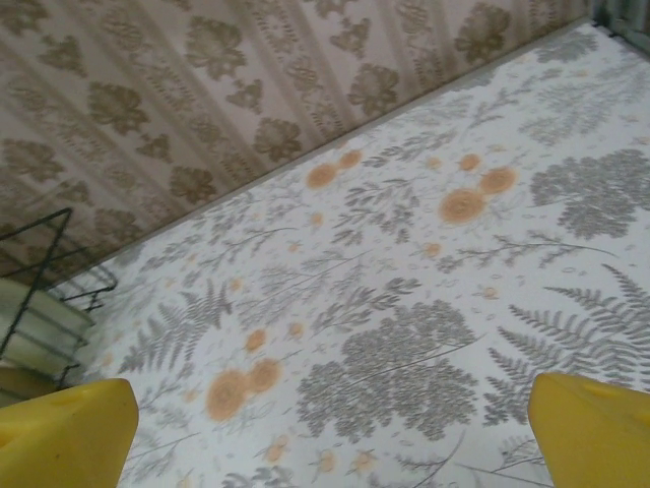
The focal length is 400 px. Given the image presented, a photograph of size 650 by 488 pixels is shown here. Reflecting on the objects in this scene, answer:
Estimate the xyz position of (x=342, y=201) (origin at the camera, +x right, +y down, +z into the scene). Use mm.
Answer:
(17, -47, 446)

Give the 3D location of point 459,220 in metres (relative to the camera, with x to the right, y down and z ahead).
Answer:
(0.121, -0.022, 0.365)

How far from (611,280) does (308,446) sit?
25.8 cm

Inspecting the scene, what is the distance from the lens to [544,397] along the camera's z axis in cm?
8.8

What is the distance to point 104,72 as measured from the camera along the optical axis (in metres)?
0.437

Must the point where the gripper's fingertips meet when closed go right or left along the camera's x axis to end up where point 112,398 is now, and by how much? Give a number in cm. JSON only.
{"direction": "left", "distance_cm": 4.8}

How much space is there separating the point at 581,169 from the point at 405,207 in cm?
15.6

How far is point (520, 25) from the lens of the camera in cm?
47.1

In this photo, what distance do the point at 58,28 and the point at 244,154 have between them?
0.235 metres

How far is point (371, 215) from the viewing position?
41.6 centimetres

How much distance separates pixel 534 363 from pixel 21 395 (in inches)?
18.69

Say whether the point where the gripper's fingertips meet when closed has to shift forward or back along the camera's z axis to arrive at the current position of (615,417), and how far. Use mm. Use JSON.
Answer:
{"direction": "back", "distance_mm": 25}

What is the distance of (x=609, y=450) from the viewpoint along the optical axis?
6.9 centimetres

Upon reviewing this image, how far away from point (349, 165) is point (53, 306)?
371mm

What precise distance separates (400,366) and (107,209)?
1.591ft

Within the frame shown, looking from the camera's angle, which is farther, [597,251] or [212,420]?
[212,420]

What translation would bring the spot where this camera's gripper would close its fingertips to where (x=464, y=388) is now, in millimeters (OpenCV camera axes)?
(97, 69, 190)

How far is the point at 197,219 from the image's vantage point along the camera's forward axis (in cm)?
55.1

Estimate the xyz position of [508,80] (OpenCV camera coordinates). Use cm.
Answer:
(20.1, -18.2, 43.9)

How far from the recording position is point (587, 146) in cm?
35.0

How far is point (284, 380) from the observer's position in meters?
0.351

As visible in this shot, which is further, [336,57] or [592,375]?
[336,57]

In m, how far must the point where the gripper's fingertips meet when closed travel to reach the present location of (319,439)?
0.245

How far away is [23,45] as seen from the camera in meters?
0.405

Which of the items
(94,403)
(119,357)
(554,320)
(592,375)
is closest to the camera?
(94,403)

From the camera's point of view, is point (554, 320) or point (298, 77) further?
point (298, 77)

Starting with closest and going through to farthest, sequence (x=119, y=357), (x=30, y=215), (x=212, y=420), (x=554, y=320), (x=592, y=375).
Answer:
(x=592, y=375), (x=554, y=320), (x=212, y=420), (x=119, y=357), (x=30, y=215)
